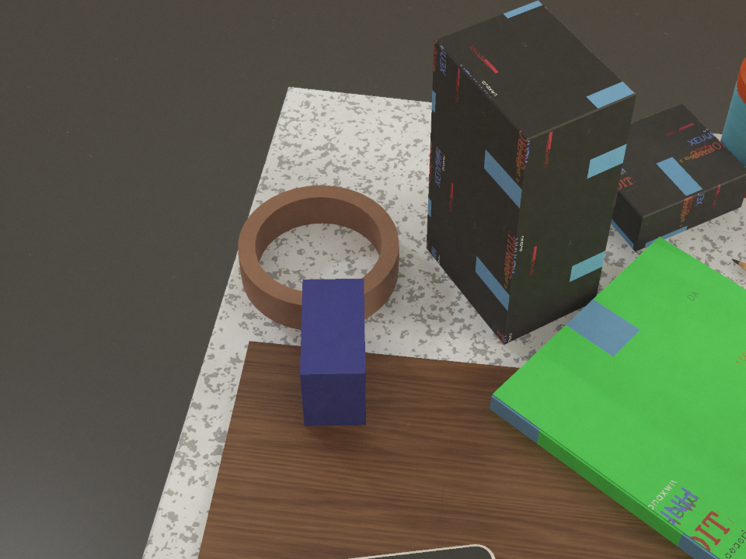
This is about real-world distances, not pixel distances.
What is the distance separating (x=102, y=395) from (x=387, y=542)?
0.963 m

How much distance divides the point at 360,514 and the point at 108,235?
1130 mm

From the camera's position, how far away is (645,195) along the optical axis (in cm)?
79.9

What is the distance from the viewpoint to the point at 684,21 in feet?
6.660

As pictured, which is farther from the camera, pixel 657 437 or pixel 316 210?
pixel 316 210

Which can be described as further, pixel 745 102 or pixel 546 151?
pixel 745 102

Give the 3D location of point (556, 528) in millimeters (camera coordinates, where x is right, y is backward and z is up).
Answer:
(96, -687, -130)

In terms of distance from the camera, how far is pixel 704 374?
2.403 ft

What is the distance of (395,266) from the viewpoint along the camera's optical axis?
30.81 inches

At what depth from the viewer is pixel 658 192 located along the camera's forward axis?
800 mm

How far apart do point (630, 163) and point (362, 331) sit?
0.728 feet

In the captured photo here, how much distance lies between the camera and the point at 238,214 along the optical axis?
1775mm

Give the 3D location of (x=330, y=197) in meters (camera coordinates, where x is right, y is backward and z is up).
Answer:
(-0.026, -0.810, 0.051)

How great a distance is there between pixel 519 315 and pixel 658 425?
0.329 ft

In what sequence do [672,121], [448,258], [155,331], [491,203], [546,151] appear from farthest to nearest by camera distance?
[155,331], [672,121], [448,258], [491,203], [546,151]

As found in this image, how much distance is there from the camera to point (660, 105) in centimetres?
190.8

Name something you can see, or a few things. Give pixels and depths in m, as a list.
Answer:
- box (674, 178): 0.808 m
- block (332, 352): 0.700 m

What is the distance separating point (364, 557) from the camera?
669mm
